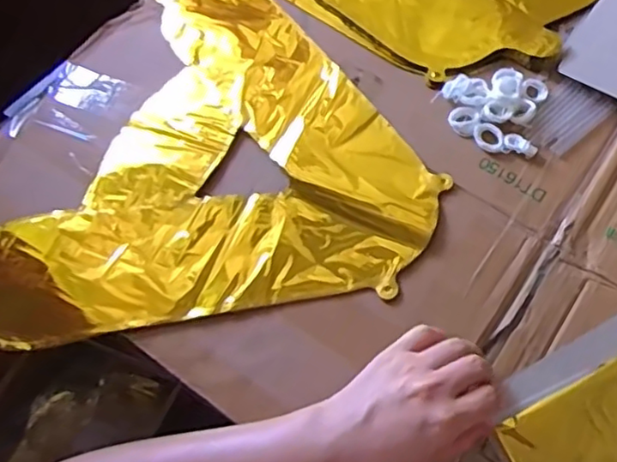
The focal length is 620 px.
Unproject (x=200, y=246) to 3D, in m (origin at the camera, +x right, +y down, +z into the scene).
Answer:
(-0.083, 0.012, 0.531)

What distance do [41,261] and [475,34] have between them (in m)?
0.43

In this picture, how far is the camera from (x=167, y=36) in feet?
2.12

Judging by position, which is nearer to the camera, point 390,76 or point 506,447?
point 506,447

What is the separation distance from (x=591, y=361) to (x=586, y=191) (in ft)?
0.49

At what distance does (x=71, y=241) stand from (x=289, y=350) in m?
0.20

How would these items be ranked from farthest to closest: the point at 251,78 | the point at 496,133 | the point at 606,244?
the point at 251,78 → the point at 496,133 → the point at 606,244

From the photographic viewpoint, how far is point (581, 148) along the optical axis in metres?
0.52

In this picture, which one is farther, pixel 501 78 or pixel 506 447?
pixel 501 78

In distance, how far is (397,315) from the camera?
0.49m

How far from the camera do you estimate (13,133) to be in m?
0.62

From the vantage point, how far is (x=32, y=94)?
65.3cm

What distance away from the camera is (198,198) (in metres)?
0.56

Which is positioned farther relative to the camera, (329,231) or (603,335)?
(329,231)

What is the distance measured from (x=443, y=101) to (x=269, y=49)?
7.04 inches

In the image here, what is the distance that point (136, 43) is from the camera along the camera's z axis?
662mm

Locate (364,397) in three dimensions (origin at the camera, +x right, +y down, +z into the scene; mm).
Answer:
(38, 108, 414)

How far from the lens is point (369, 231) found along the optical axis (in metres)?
0.51

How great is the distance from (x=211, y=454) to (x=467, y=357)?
171mm

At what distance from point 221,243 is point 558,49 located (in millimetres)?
355

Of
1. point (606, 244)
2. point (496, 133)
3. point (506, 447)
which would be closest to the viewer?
point (506, 447)

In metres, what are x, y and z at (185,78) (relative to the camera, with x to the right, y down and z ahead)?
(-0.113, -0.146, 0.619)

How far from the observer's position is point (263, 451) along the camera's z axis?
1.343ft
